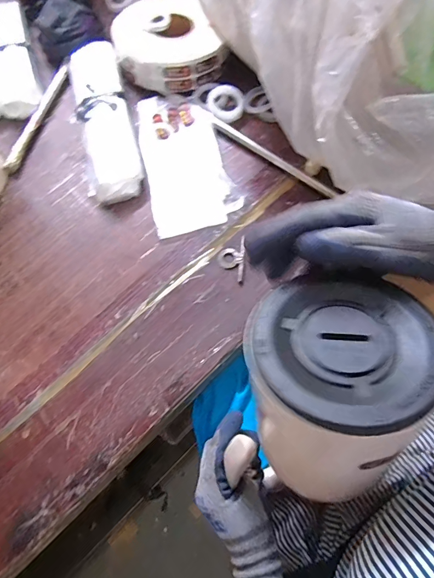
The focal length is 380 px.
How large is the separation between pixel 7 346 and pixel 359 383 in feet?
1.493

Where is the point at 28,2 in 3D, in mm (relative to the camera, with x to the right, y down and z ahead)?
(-380, -577, 755)

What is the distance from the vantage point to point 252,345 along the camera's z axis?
27.5 centimetres

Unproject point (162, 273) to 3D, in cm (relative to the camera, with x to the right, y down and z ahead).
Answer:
(-7.7, -2.1, 53.3)

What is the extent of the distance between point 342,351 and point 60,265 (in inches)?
17.33

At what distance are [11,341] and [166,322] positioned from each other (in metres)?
0.212

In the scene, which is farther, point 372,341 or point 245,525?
point 245,525

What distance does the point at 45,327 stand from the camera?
0.515 m

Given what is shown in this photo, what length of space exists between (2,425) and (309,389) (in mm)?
409

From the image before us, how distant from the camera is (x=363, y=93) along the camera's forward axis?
38.2 cm

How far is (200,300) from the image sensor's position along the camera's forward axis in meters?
0.514

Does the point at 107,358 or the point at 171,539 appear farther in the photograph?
the point at 171,539

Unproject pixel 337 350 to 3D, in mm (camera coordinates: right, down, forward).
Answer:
(84, 43, 263)

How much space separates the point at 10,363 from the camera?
19.55 inches

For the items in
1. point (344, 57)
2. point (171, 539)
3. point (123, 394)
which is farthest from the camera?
point (171, 539)

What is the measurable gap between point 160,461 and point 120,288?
0.624 metres

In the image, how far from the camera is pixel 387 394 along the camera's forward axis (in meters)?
0.239

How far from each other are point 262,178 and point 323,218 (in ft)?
1.075

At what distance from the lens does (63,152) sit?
620mm

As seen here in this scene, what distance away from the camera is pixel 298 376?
0.253 metres

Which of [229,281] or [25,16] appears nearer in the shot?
[229,281]

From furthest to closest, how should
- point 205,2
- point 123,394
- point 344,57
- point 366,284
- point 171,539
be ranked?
point 171,539 > point 205,2 > point 123,394 > point 344,57 > point 366,284

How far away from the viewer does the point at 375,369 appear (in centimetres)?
25.1
